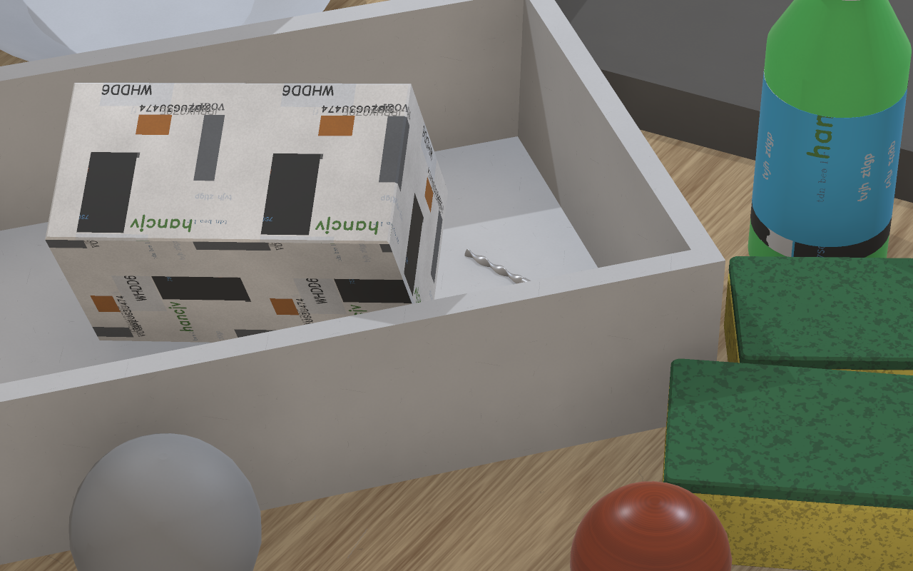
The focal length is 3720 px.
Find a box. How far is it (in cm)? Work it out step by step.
Pixel: (244, 206)
Opposite edges: (50, 212), (444, 213)
Apparent size = sqrt((444 - 50)^2 + (213 - 212)^2) = 394 px
Actual size: about 15.4 cm
Depth = focal length * actual size / apparent size = 3720 * 15.4 / 394 = 145.4 cm
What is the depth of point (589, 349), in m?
1.37
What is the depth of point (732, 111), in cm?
153.4
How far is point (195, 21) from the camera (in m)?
1.61
